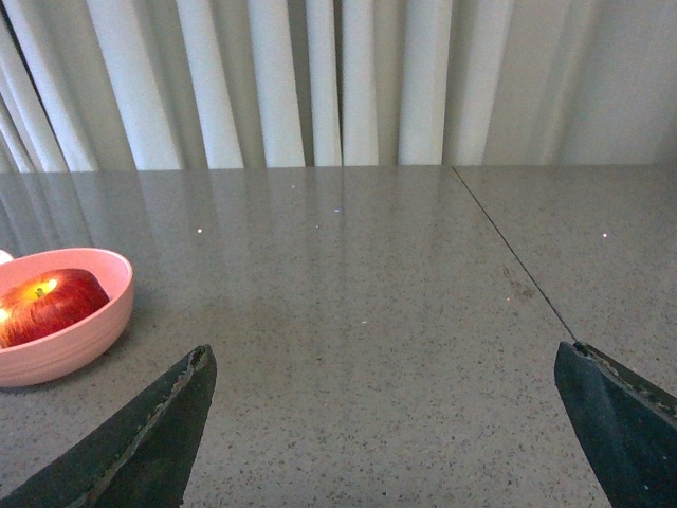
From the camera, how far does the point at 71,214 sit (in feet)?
1.882

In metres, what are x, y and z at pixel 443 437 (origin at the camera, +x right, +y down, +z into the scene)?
(0.065, 0.112, 0.262)

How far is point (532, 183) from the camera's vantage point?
0.636 m

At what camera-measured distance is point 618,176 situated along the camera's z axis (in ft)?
2.155

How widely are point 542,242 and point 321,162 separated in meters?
0.387

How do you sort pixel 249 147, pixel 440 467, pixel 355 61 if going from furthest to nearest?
1. pixel 249 147
2. pixel 355 61
3. pixel 440 467

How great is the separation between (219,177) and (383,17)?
35.0 cm

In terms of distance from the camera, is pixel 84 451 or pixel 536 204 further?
pixel 536 204

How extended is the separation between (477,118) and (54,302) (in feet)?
2.113

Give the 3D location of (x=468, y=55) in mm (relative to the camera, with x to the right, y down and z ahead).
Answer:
(199, -315, 646)

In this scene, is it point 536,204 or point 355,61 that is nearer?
point 536,204

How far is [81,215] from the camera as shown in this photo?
0.570m

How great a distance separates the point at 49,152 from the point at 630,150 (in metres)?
1.007

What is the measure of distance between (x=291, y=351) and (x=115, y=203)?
1.370ft

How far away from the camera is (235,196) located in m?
0.613

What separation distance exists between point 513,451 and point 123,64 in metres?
0.725

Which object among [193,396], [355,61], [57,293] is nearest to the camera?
[193,396]

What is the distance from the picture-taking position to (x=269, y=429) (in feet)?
0.885

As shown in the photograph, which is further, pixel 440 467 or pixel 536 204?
pixel 536 204

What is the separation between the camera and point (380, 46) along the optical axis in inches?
25.06

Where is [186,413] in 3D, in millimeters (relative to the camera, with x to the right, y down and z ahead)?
(-30, 31, 83)

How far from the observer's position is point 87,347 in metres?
0.289

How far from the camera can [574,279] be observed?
0.410 metres
